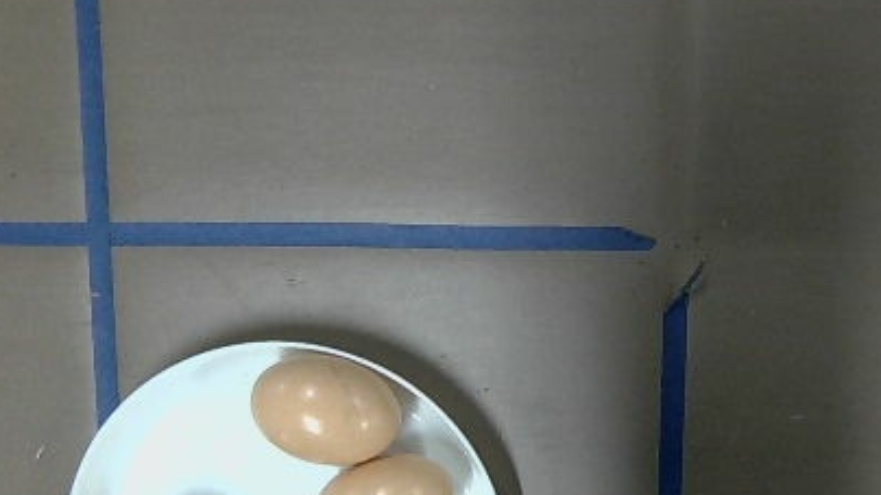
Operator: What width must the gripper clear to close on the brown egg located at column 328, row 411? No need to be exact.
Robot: Roughly 0.04 m
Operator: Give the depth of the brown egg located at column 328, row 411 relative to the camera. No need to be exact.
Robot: Roughly 0.39 m
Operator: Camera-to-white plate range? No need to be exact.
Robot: Roughly 0.42 m
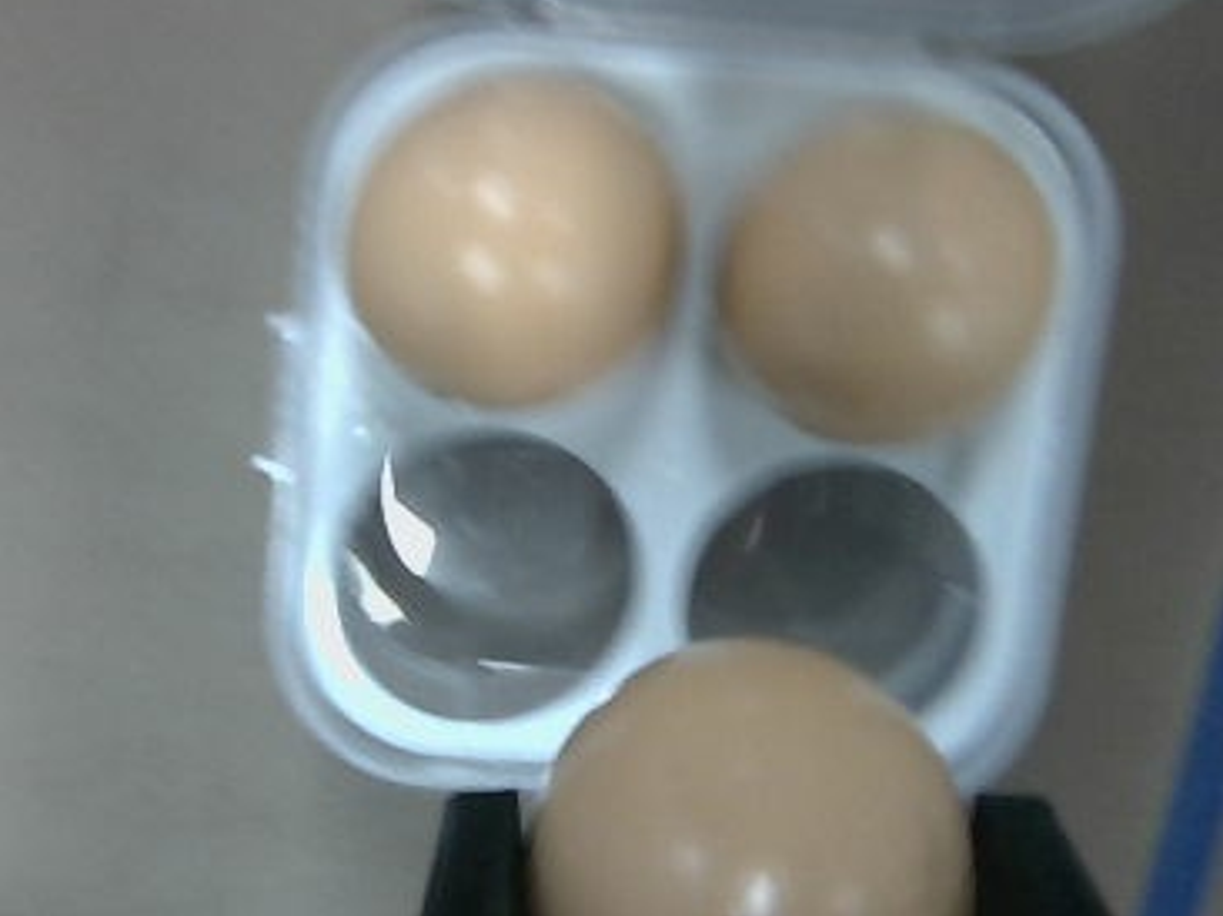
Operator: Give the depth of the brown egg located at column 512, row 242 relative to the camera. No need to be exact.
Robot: Roughly 0.17 m
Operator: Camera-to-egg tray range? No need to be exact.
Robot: Roughly 0.21 m
